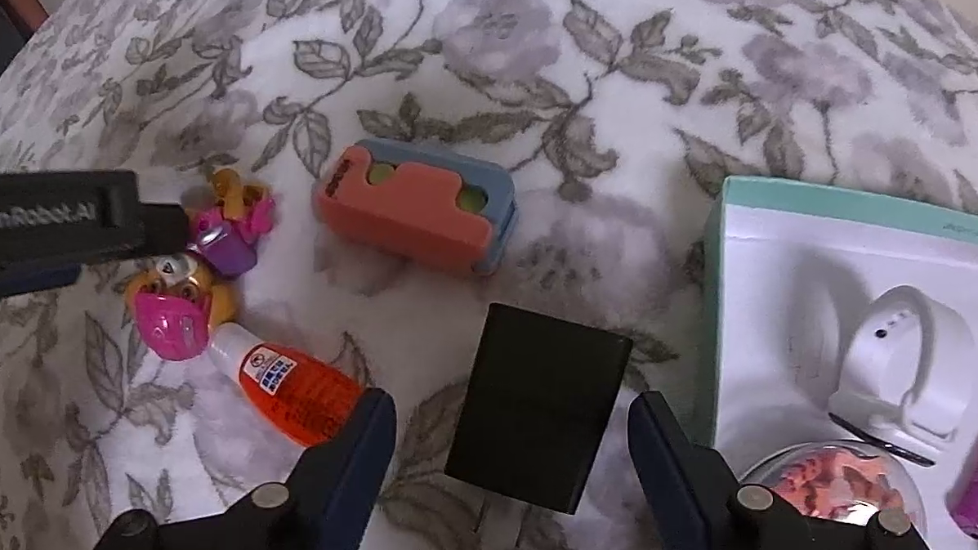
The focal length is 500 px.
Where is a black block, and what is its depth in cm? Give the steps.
Position in the image: (538, 414)
Opposite edges: (512, 498), (562, 320)
Size in pixels = √((562 − 512)² + (498 − 320)²) = 185 px
Actual size ≈ 5.0 cm
Depth = focal length × actual size / size in pixels = 500 × 5.0 / 185 = 13.5 cm
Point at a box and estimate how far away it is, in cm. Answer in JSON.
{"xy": [906, 226], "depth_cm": 14.4}
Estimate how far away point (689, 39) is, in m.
0.21
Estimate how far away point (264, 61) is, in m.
0.25
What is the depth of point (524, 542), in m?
0.14
